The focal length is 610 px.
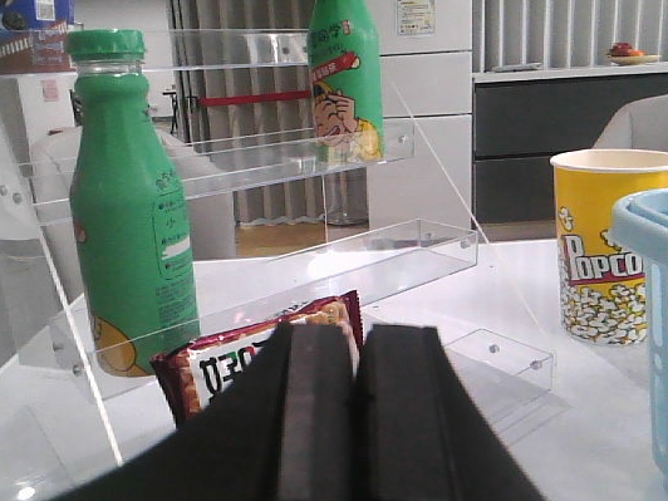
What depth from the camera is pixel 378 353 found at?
0.102 metres

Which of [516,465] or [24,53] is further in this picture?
[24,53]

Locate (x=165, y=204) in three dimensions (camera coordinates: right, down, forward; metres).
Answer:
(-0.100, -0.028, 0.368)

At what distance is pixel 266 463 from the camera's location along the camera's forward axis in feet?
0.238

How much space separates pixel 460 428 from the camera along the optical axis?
82 mm

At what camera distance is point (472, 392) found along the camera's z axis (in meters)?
0.538

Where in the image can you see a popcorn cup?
(610, 244)

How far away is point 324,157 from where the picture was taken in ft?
1.730

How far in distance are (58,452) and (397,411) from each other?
0.489 metres

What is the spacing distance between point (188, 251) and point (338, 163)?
0.190 metres

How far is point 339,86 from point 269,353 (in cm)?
45.9

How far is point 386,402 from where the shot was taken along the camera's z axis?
87mm

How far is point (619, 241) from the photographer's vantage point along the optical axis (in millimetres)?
357

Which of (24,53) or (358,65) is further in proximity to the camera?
(358,65)

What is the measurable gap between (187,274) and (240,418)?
1.053 ft

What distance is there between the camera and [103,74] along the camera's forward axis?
1.137 ft

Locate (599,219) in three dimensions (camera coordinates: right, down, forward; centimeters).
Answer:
(24.4, -2.9, 55.7)
